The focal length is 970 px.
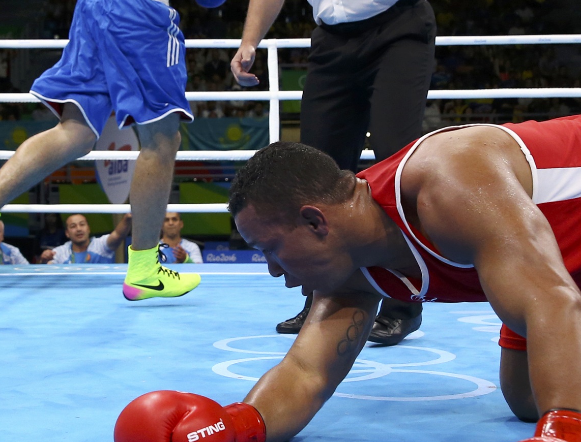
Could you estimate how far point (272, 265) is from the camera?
4.28 feet

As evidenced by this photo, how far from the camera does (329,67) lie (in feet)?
7.86

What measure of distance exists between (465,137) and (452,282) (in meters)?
0.21

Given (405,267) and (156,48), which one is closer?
(405,267)

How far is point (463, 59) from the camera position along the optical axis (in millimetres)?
10457

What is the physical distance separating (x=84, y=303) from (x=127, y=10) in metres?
0.84

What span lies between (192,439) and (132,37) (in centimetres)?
181

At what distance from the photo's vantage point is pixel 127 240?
5613mm

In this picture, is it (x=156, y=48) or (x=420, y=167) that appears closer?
(x=420, y=167)

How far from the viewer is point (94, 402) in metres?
1.61

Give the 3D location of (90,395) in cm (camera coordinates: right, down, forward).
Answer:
(-33, 29, 166)

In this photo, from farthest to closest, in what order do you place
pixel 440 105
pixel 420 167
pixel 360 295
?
pixel 440 105 → pixel 360 295 → pixel 420 167

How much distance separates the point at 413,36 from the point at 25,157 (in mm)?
1110

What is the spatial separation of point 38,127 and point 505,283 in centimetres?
648

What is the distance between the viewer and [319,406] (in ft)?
4.51

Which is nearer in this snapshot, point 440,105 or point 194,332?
point 194,332

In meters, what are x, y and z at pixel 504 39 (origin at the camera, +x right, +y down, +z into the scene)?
(0.83, -0.70, 3.65)

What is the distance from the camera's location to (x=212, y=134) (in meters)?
6.99

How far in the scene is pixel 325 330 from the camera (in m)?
1.40

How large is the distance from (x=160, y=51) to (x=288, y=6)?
8.94 meters

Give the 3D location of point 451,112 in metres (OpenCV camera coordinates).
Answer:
(1.53, -1.04, 9.08)

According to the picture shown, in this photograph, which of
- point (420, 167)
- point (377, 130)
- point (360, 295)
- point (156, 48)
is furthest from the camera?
point (156, 48)

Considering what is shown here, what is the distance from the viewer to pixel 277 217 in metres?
1.19
